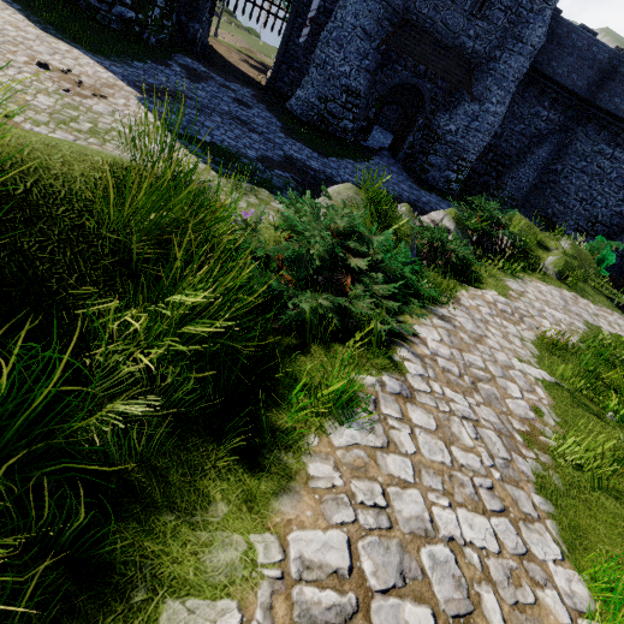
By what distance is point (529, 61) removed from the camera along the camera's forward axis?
2159 cm

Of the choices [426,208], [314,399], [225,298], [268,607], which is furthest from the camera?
[426,208]

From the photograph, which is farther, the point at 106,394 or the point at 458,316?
the point at 458,316

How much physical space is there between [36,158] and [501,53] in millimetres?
25974

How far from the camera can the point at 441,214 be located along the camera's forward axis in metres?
10.3

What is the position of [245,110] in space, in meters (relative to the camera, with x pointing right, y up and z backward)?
(-3.23, 9.92, -19.03)

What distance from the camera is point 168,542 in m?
2.05

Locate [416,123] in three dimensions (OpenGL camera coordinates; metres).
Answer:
(6.56, 11.78, -23.90)

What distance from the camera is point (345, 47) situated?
20.2m

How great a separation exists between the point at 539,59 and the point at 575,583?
2912 centimetres

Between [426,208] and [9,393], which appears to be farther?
[426,208]

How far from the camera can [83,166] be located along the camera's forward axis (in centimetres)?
308

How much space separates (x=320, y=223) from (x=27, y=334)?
10.8 feet

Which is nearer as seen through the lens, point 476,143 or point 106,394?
point 106,394

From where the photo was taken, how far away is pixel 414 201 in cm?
1993

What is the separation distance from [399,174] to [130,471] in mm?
23219

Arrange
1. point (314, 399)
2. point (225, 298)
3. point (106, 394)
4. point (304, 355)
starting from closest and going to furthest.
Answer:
1. point (106, 394)
2. point (225, 298)
3. point (314, 399)
4. point (304, 355)

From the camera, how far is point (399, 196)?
19471 mm

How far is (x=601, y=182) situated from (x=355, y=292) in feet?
89.8

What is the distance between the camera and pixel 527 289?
9420 millimetres

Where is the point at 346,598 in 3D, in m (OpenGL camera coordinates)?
(0.19, -1.51, -2.02)

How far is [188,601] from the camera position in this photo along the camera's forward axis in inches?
73.0

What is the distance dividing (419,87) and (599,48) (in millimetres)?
10848
